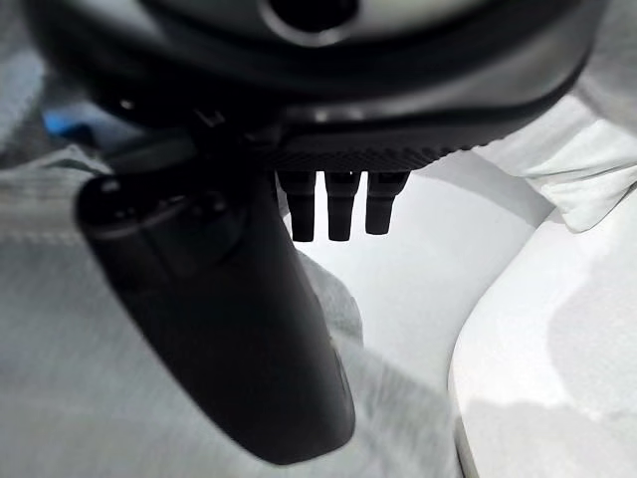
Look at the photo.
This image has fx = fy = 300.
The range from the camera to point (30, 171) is 10 centimetres.
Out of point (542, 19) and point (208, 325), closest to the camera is point (542, 19).
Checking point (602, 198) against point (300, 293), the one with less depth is point (300, 293).
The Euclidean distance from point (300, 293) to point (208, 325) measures 2 centimetres.
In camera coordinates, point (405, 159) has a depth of 7 centimetres.
